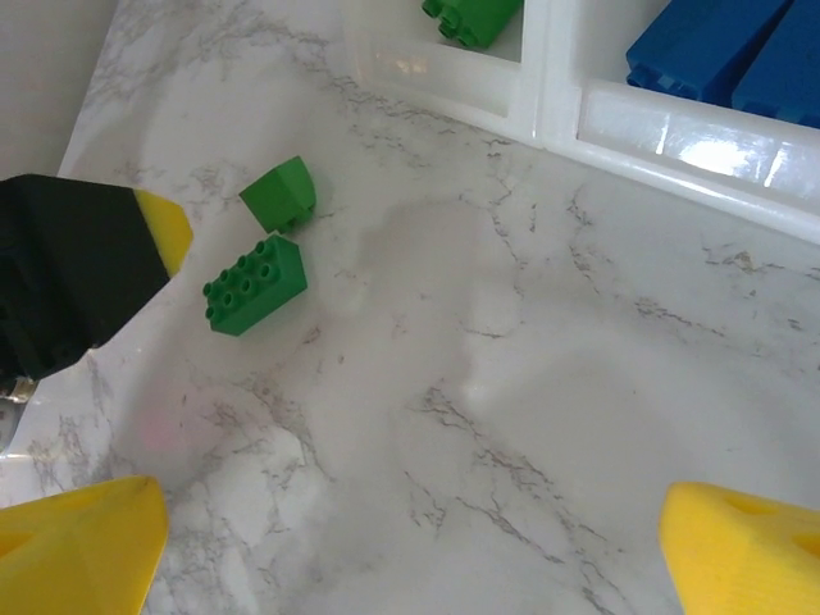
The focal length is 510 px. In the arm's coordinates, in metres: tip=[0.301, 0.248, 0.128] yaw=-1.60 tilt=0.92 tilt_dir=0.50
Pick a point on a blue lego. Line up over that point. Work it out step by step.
Blue lego: pixel (696, 51)
Where the gripper would land: (586, 495)
Error right in the image: about 0.061 m
Error up in the image: about 0.136 m
Image right, in the arm's axes = (cos(yaw), sin(yaw)) = (cos(-1.60), sin(-1.60)) = (-0.029, -1.000)
Image up, in the arm's axes = (-sin(yaw), cos(yaw)) = (1.000, -0.029)
Move = error right * image right + error up * image up = 0.061 * (-0.029, -1.000) + 0.136 * (1.000, -0.029) = (0.134, -0.065) m
New position = tip + move = (0.301, 0.248) + (0.134, -0.065) = (0.435, 0.183) m
Length of the move = sqrt(0.134^2 + (-0.065)^2) = 0.149 m
Lined up before moving (within 0.02 m)? 0.149 >= 0.02, so no
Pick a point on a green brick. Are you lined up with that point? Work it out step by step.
Green brick: pixel (265, 278)
Where the gripper would land: (586, 495)
Error right in the image: about -0.152 m
Error up in the image: about 0.109 m
Image right, in the arm's axes = (cos(yaw), sin(yaw)) = (cos(-1.60), sin(-1.60)) = (-0.029, -1.000)
Image up, in the arm's axes = (-sin(yaw), cos(yaw)) = (1.000, -0.029)
Move = error right * image right + error up * image up = -0.152 * (-0.029, -1.000) + 0.109 * (1.000, -0.029) = (0.113, 0.149) m
New position = tip + move = (0.301, 0.248) + (0.113, 0.149) = (0.414, 0.397) m
Length of the move = sqrt(0.113^2 + 0.149^2) = 0.187 m
Lined up (within 0.02 m)? 0.187 >= 0.02, so no
